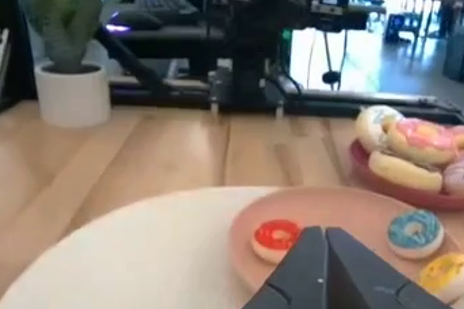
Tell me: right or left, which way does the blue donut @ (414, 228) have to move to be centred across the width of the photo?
Left
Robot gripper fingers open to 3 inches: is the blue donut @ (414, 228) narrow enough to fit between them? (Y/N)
Y
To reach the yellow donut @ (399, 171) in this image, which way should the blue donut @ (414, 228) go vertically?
Up
